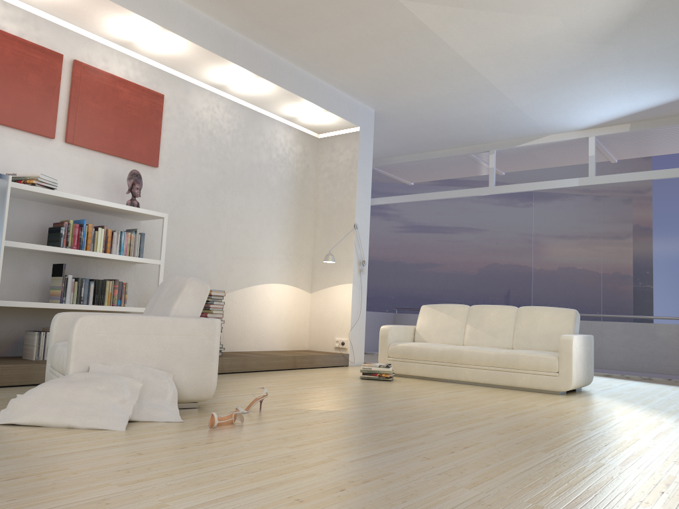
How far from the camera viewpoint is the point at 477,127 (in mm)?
8873

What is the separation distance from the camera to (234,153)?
7124 mm

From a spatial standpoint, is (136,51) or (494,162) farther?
(494,162)

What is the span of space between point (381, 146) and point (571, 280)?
3.79 metres

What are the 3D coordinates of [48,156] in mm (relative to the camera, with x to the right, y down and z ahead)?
(-2625, -881, 5297)

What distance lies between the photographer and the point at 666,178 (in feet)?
26.4

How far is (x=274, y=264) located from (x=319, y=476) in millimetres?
5444

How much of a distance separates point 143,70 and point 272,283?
2963 mm

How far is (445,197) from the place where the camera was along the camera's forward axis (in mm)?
10027

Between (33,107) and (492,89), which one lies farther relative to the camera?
(492,89)

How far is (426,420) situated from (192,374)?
150 centimetres

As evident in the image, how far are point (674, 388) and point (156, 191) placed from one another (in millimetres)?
6227

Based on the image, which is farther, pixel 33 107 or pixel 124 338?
pixel 33 107

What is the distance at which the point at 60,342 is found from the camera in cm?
390

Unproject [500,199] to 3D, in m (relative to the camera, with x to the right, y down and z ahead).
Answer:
(4.02, -1.38, 14.64)

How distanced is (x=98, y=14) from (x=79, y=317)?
3277 millimetres

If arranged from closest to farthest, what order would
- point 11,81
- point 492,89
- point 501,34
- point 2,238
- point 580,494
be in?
point 580,494, point 2,238, point 11,81, point 501,34, point 492,89

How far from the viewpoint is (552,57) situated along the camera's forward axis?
6.47 m

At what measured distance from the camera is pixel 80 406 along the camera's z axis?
304 cm

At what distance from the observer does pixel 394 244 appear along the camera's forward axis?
14.4 meters

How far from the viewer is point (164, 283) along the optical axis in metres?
4.18

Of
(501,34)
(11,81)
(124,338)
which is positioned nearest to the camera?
(124,338)

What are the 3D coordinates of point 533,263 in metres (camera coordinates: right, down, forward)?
(2.98, 0.14, 9.02)
